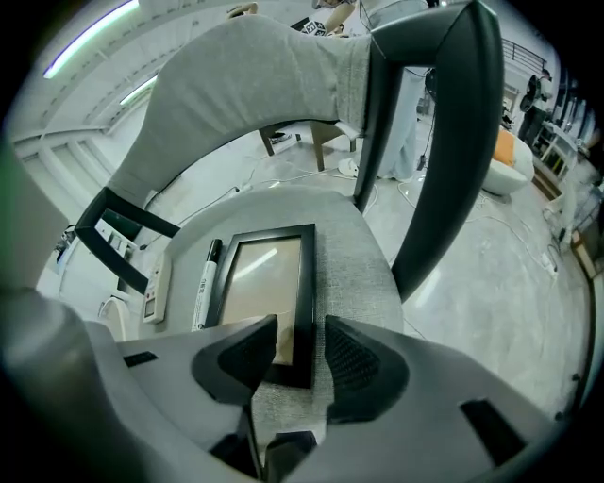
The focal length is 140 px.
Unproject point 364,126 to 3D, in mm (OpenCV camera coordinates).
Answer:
(73, -140, 129)

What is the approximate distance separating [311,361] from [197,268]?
0.641ft

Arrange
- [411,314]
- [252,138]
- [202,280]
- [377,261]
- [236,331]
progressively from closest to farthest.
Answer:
[236,331] < [377,261] < [202,280] < [411,314] < [252,138]

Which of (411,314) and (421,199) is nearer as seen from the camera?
(421,199)

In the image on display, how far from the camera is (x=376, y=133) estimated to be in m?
0.12

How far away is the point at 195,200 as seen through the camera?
52.43 inches

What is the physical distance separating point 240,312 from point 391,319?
5.50 inches

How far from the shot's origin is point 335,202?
19.7 cm

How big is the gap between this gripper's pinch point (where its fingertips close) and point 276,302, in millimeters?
26

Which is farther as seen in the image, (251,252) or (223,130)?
(223,130)

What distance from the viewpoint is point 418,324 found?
1.453 feet

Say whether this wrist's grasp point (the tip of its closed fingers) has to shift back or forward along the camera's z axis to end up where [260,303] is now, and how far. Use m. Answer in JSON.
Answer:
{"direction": "forward", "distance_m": 0.021}

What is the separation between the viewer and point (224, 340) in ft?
0.20

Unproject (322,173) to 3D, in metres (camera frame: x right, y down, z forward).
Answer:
(0.149, -0.552, 0.986)

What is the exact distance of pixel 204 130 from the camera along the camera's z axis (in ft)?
0.72

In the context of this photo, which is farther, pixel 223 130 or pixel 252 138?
pixel 252 138

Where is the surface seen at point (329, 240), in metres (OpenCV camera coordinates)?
(0.031, -0.008, 0.159)

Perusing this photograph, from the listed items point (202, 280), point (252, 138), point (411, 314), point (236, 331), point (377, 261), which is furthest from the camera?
point (252, 138)

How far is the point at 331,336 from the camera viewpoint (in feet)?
0.30

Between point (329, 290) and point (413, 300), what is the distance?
60.9 cm

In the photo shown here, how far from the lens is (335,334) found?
87 mm

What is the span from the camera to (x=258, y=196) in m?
0.25

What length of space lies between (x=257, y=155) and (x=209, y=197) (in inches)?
30.42

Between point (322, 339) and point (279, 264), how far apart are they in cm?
7.8

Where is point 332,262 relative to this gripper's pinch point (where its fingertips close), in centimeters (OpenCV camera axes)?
(3.8, -3.7, 3.6)

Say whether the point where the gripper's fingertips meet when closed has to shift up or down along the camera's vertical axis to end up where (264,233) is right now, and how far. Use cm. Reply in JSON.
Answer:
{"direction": "up", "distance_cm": 6.8}

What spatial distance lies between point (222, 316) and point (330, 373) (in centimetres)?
11.5
